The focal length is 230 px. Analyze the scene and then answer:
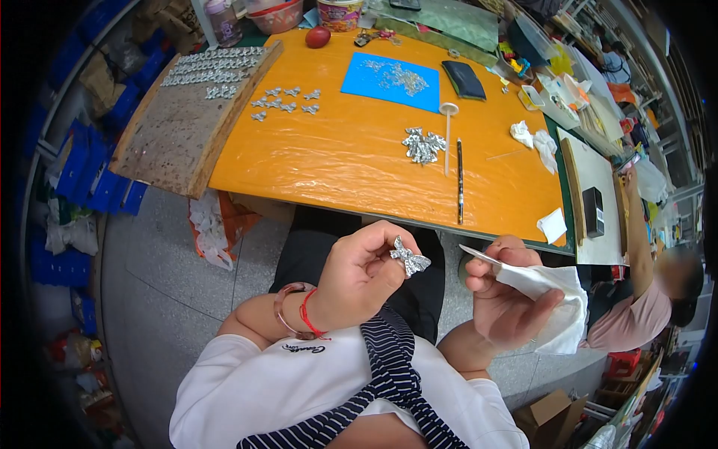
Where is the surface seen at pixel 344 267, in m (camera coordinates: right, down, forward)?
(-0.018, 0.033, 0.164)

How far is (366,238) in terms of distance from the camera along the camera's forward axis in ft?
0.542

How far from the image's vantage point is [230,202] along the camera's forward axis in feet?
2.303

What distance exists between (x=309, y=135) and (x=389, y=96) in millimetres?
177

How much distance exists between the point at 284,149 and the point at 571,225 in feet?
2.206

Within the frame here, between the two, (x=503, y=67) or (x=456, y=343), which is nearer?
(x=456, y=343)

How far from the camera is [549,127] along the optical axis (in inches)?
18.78

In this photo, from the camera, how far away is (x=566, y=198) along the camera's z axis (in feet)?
1.405

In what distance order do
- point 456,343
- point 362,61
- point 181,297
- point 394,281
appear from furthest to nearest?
point 181,297 > point 362,61 > point 456,343 > point 394,281

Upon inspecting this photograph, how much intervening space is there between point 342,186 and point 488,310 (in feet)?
0.897

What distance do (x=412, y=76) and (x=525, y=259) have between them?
449 mm

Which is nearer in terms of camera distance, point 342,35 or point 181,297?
point 342,35

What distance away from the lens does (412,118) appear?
401mm

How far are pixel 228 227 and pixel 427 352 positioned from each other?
0.708 m

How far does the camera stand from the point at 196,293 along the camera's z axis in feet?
3.104

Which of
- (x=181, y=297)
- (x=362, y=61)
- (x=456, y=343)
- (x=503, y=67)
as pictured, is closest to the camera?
(x=456, y=343)

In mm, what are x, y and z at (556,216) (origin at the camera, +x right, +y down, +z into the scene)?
(412, -10, 384)

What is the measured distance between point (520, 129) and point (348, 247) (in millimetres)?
484

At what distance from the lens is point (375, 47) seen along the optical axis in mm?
432

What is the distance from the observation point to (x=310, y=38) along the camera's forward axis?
396mm

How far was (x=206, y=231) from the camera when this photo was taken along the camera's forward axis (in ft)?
2.137

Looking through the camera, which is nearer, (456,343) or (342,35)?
(456,343)

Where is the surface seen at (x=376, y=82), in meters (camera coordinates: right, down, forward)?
(0.013, -0.280, 0.405)
